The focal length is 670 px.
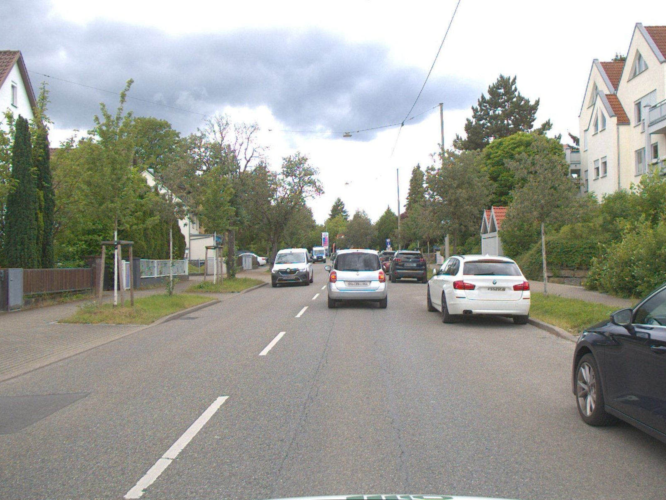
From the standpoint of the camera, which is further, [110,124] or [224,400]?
[110,124]

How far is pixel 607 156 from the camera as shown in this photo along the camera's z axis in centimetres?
3991

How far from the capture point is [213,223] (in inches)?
1180

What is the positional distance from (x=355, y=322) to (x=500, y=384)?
23.2 feet

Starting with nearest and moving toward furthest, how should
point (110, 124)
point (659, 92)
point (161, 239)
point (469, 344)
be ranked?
point (469, 344) → point (110, 124) → point (161, 239) → point (659, 92)

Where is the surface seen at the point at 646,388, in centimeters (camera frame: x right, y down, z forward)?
(240, 101, 506)

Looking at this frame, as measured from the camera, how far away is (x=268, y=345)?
38.2ft

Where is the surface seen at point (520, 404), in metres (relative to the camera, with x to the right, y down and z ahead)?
(1.90, 1.50, 6.77)

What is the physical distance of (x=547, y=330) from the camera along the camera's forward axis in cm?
1350

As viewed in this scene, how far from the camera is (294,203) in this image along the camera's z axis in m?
50.2

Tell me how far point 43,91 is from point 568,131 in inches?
2169

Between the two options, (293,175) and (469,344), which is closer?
(469,344)

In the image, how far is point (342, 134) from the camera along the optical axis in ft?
139

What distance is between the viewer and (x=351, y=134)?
42.7 meters

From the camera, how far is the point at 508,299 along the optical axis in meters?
13.9

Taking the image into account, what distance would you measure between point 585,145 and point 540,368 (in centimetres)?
4135

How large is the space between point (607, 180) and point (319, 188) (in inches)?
869

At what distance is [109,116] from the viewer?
1733cm

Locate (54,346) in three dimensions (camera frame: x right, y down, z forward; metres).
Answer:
(-5.00, 1.65, 12.34)

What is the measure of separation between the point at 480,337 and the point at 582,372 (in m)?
6.06

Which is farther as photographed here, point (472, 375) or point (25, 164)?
point (25, 164)

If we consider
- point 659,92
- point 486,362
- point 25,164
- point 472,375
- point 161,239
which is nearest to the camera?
point 472,375

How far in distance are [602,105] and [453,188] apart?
13.8 m
